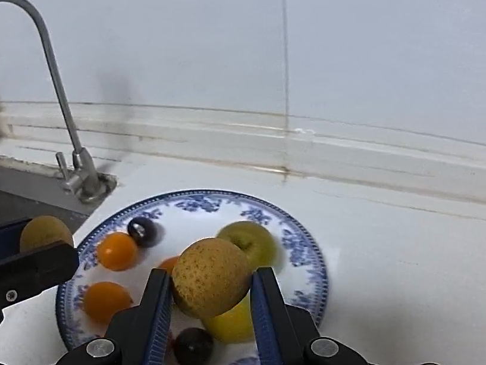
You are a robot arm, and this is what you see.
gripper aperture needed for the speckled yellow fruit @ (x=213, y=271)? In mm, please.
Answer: ~27 millimeters
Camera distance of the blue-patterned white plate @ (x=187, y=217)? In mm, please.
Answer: ~356 millimeters
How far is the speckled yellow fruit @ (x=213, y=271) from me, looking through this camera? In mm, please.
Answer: ~114 millimeters
